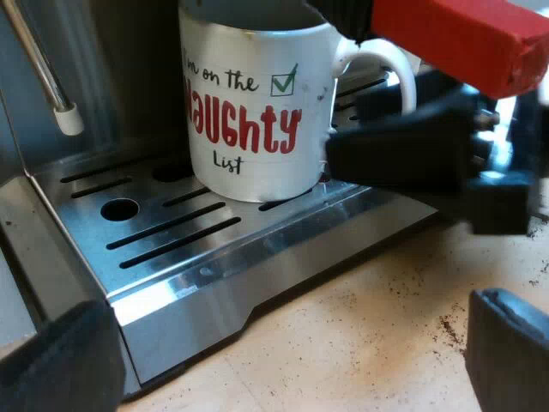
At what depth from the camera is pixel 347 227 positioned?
28.9cm

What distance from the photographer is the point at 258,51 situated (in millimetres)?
229

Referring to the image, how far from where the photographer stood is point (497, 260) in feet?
1.119

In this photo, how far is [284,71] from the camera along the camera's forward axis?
9.33 inches

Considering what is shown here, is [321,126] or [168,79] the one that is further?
[168,79]

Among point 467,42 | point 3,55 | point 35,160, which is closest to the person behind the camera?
point 467,42

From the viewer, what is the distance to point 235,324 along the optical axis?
262mm

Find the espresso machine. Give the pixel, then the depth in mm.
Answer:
(129, 51), 287 mm

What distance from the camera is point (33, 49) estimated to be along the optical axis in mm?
254

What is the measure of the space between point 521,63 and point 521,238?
269 millimetres

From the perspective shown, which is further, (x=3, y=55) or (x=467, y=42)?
(x=3, y=55)

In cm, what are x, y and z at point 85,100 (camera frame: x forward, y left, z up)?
(28.8, 10.8, 6.5)

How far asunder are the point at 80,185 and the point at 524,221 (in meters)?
0.221

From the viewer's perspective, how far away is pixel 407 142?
0.681ft

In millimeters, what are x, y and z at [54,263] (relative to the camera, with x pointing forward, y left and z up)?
(244, 106, -21)

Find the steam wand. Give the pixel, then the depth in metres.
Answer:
(51, 86), 0.268 metres

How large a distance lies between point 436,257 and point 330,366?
113 millimetres

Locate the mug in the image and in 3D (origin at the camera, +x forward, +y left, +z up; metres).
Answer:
[249, 112], at (0.248, 0.015, 0.051)

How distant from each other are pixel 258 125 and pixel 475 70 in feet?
0.461

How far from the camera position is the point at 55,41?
10.30 inches
